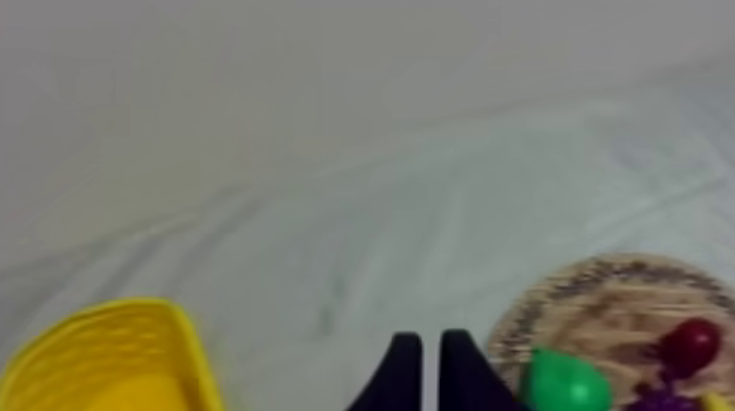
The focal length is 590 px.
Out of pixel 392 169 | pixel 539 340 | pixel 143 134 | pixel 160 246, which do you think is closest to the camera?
pixel 539 340

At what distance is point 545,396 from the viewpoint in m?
0.43

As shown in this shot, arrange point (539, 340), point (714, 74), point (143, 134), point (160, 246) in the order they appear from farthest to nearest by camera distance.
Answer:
point (714, 74) → point (160, 246) → point (143, 134) → point (539, 340)

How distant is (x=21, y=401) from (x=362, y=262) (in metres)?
0.36

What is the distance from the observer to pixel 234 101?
1.890 ft

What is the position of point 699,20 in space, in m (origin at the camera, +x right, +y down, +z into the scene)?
(0.473, -0.275, 0.712)

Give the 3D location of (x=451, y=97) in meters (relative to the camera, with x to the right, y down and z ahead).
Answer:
(0.097, -0.128, 0.672)

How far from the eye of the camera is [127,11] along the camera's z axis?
0.47 m

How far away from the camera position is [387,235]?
0.61m

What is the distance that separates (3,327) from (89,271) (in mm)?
126

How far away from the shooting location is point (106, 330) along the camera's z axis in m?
0.46

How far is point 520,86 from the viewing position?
2.278 ft

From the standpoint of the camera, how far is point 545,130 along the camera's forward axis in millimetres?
693

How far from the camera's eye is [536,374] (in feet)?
1.50

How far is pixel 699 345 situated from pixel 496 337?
191mm

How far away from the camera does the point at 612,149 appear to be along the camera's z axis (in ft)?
2.19

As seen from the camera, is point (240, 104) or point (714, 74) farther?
point (714, 74)

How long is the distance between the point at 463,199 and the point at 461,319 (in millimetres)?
148

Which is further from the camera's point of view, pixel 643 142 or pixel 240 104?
pixel 643 142

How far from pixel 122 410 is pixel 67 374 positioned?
66 millimetres

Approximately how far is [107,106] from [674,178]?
0.64 m

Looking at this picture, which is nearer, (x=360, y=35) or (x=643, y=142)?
(x=360, y=35)

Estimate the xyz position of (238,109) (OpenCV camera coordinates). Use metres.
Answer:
(-0.133, -0.099, 0.585)
